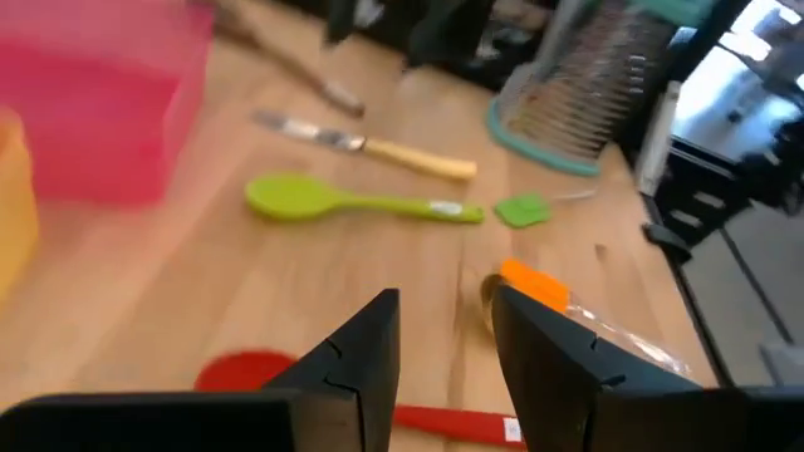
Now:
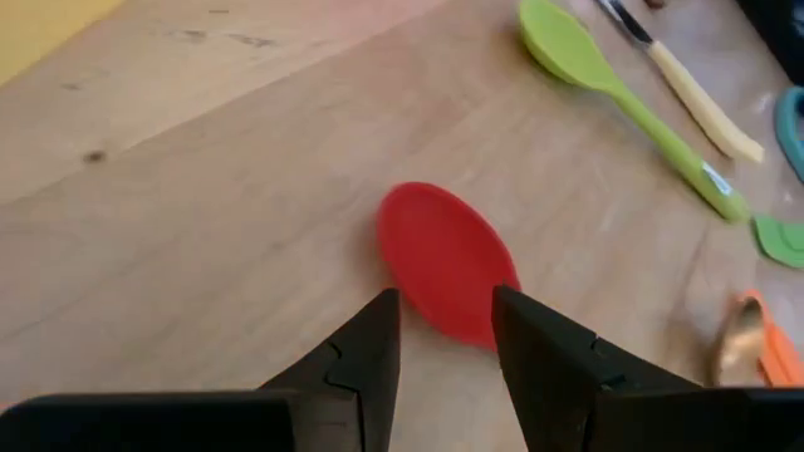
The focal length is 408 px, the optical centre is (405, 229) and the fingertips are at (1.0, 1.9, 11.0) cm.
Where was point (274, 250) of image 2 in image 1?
out of view
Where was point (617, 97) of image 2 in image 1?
[346, 203]
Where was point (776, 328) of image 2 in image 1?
[536, 274]
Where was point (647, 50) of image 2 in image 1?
[363, 150]
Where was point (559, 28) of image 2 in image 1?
[284, 186]
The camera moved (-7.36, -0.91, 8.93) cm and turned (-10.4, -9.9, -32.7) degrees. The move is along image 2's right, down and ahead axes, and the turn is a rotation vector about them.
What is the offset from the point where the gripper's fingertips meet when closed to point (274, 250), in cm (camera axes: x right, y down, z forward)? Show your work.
Match in image 1: out of view, so can't triangulate
Depth by eye ≈ 11.9 cm
Right of the camera = (x − centre x) × depth ÷ focal length = (274 − 405) × 11.9 ÷ 408 = -3.8 cm
Down from the camera = (y − centre y) × depth ÷ focal length = (250 − 229) × 11.9 ÷ 408 = 0.6 cm
Offset = (right, down, depth) − fingertips = (-3.8, 0.6, 11.9) − (1.0, 1.9, 11.0) = (-4.8, -1.3, 0.9) cm
Between the fingers? maybe
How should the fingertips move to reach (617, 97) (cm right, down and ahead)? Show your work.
Match in image 1: (346, 203)
Lens distortion: small
With the camera's turn undone = (346, 203) rotated by (10.4, 9.9, 32.7) degrees = (458, 122)
Parallax in x = 458 − 617 = -159 px
Pixels from centre = 458 − 405 = 53 px
Depth = (focal length × move right − pixels from centre × move ahead) ÷ parallax = (408 × (-7.36) − 53 × 8.93) ÷ (-159) = (-3002.88 − 473.29) ÷ (-159) = -3476.17 ÷ (-159) = 21.9 cm
Right of the camera ≈ 11.6 cm
Down from the camera ≈ -7.2 cm
Offset = (right, down, depth) − fingertips = (11.6, -7.2, 21.9) − (1.0, 1.9, 11.0) = (10.6, -9.1, 10.9) cm
Between the fingers? no
